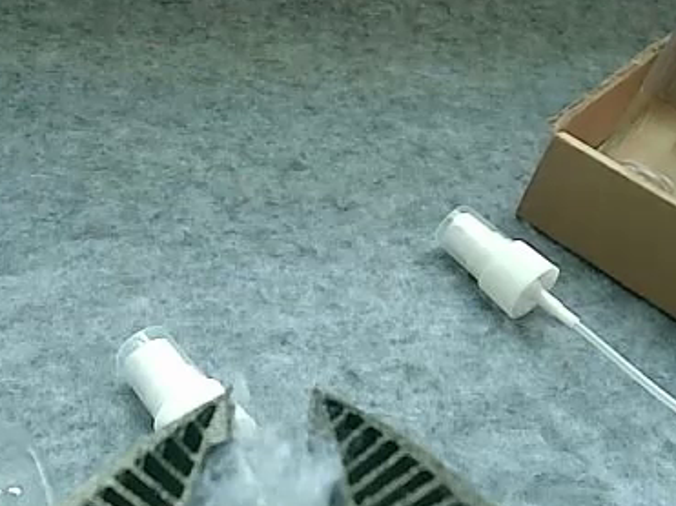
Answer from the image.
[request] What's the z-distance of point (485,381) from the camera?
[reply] Point (485,381) sits about 0.266 m away.
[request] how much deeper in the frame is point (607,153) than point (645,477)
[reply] Point (607,153) is farther by 0.121 m.
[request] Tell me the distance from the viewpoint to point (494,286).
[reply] Somewhere near 0.284 m.
